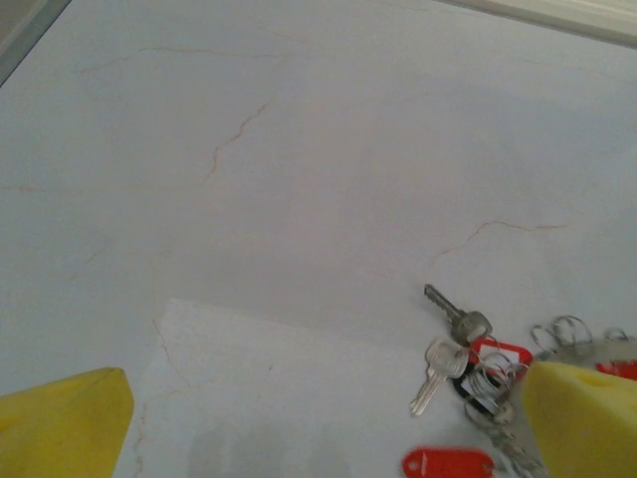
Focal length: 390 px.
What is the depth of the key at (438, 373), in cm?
25.8
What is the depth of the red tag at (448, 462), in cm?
23.1
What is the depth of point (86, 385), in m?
0.081
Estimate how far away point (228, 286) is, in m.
0.258
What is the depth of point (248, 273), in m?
0.264
